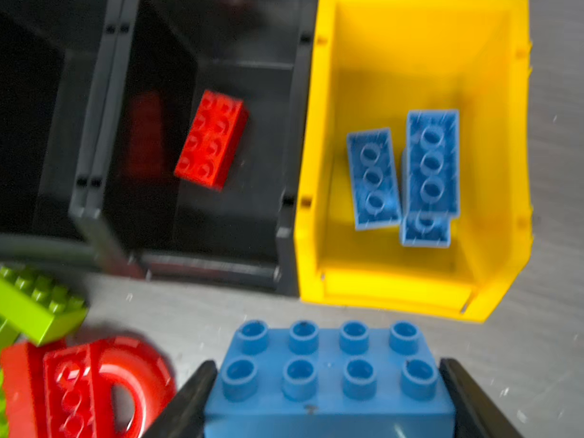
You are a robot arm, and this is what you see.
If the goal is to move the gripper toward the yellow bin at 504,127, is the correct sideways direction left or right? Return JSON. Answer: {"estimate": "right"}
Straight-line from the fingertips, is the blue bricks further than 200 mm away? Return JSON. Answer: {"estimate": false}
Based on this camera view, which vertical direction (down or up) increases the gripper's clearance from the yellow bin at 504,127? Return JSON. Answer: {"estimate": "down"}
